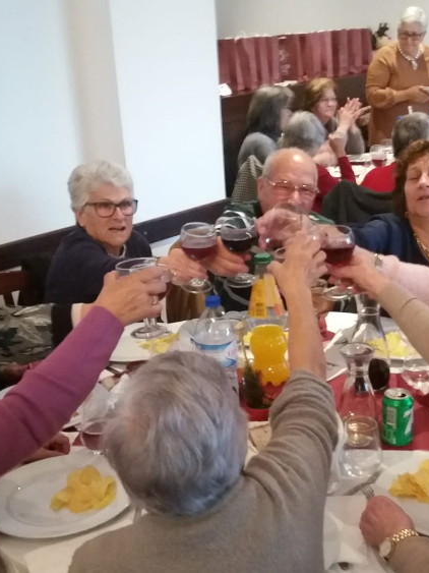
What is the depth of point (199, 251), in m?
1.850
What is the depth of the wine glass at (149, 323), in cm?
233.1
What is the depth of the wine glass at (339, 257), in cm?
181.0
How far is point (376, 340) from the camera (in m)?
2.014
